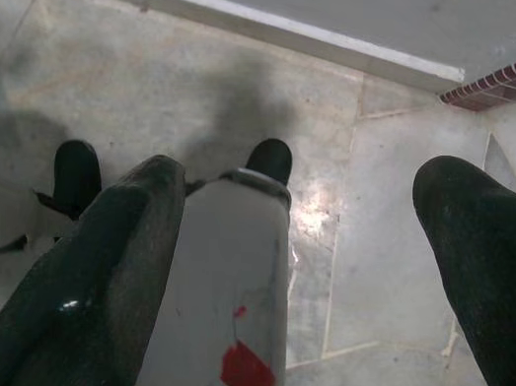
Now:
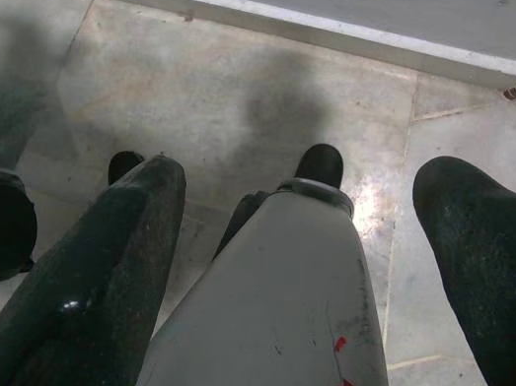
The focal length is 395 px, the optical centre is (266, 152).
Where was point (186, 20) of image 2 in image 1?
[141, 10]
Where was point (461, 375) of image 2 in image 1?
[396, 360]
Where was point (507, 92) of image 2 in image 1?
[443, 95]
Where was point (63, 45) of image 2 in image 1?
[9, 28]
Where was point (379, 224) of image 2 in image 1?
[324, 216]
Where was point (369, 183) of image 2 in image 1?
[316, 178]
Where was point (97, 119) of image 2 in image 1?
[43, 106]
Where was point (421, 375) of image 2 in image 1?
[360, 361]
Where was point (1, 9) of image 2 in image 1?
out of view
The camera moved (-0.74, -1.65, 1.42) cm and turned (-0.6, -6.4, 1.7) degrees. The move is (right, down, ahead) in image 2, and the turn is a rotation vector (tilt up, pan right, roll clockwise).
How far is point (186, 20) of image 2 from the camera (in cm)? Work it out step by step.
In image 1: (141, 10)
Lens distortion: small
With the camera's turn undone = (141, 10) rotated by (0.6, 6.4, -1.7) degrees = (184, 13)
Shift in y = 13 - 20 = -7 px, too small to triangulate
Estimated depth ≈ 63.0 cm
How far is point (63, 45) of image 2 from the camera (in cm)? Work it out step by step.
In image 1: (9, 28)
Lens distortion: small
With the camera's turn undone = (9, 28) rotated by (0.6, 6.4, -1.7) degrees = (64, 38)
Shift in y = 38 - 45 = -7 px, too small to triangulate
Estimated depth ≈ 66.7 cm
